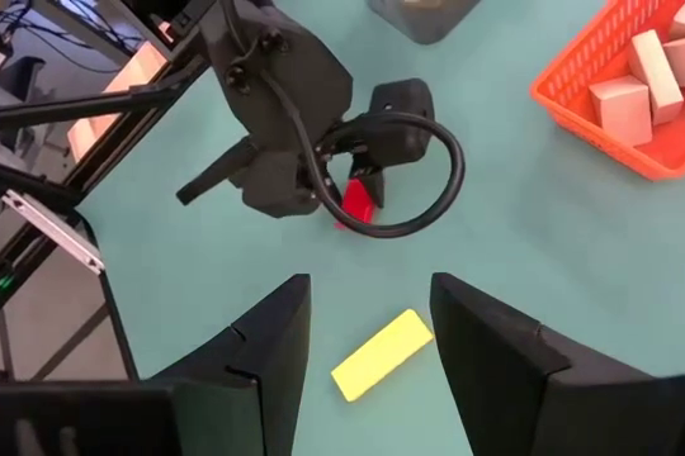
gripper tip distance to the pale pinkish-tan block at <620, 100>: 28.7 cm
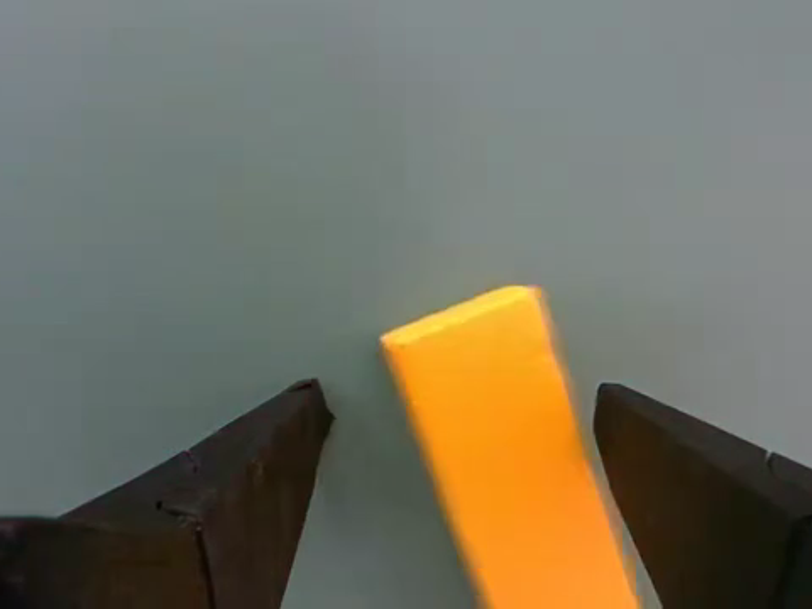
gripper tip distance to the yellow block at <471, 357>: 1.9 cm
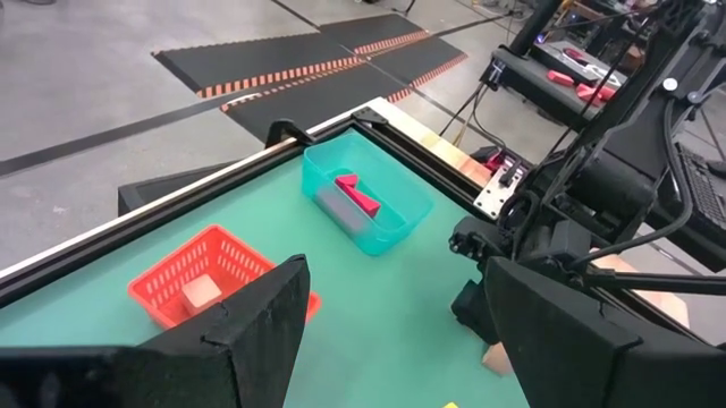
gripper tip distance to the red block at <364, 202>: 44.8 cm
